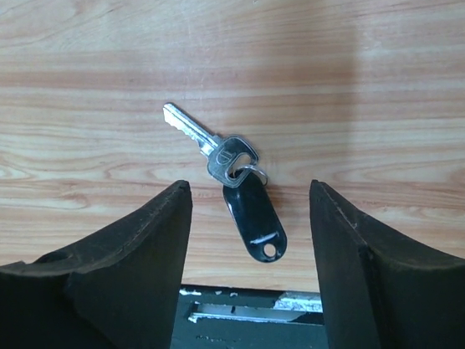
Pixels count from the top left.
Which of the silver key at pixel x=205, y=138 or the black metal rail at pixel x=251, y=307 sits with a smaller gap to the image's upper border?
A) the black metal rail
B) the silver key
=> B
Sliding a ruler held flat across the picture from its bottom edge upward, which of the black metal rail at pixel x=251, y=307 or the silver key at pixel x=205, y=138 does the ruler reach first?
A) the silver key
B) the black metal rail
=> B
